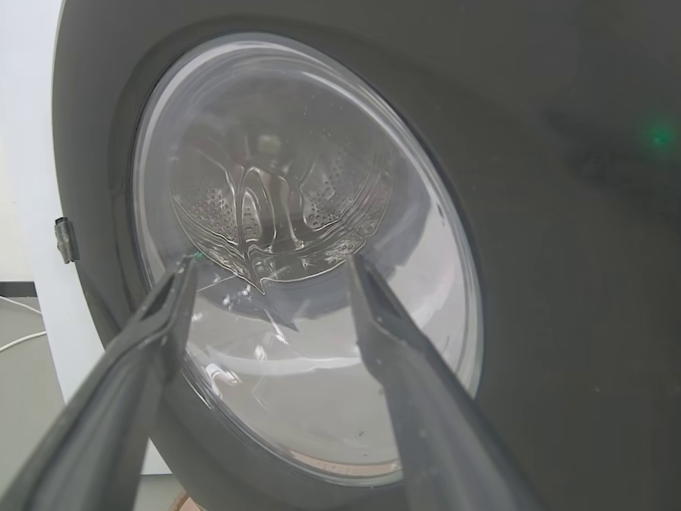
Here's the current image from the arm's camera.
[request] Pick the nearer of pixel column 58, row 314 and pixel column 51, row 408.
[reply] pixel column 58, row 314
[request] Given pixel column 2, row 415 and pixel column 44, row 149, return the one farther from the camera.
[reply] pixel column 2, row 415
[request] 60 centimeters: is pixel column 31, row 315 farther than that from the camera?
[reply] yep
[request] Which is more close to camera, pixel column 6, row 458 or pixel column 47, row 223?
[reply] pixel column 47, row 223
